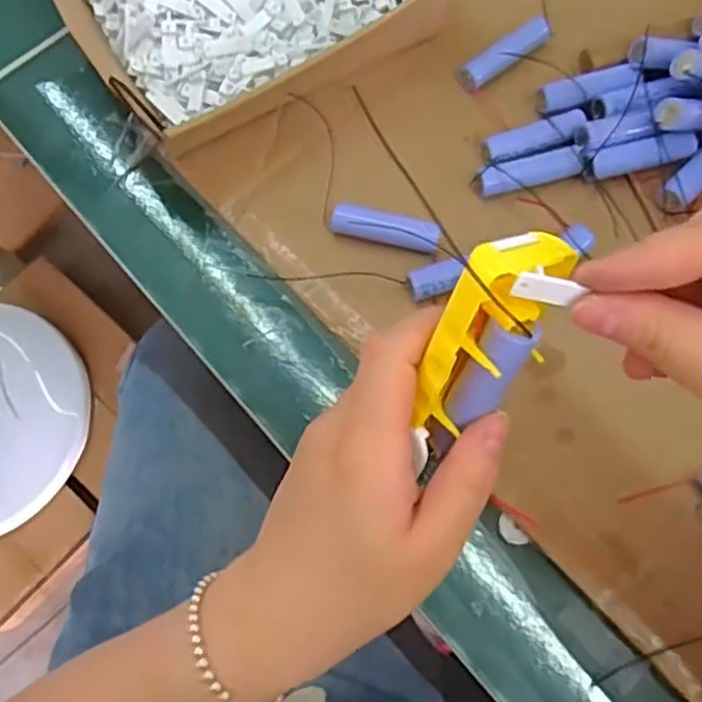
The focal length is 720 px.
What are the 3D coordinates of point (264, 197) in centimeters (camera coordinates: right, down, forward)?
(-5.6, -9.9, 46.0)

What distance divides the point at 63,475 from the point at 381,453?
2.942 feet

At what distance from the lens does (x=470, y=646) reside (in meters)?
0.397

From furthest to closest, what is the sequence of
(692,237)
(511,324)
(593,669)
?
(593,669), (511,324), (692,237)

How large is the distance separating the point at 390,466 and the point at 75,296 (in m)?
0.961

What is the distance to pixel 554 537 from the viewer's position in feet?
1.326

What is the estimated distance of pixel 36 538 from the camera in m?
1.012

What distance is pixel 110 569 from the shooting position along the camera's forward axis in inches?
19.38

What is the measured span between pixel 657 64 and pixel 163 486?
436 mm

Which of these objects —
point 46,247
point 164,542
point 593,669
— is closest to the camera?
point 593,669

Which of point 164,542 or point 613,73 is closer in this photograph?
point 613,73

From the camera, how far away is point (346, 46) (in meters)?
0.432

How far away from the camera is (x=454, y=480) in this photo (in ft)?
0.872

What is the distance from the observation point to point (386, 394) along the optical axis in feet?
0.858

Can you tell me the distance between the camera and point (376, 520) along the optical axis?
0.258 meters

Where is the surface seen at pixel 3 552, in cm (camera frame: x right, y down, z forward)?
(-49.2, 28.5, 100.5)

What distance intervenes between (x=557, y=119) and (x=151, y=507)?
38.5 cm

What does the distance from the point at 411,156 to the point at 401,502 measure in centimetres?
28.2

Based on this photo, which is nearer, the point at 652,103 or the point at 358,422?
the point at 358,422

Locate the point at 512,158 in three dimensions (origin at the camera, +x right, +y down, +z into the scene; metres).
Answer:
(0.099, -0.119, 0.450)

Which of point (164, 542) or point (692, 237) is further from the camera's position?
point (164, 542)

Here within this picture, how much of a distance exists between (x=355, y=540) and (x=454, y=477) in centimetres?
4.2

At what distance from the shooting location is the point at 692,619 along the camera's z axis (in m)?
0.387
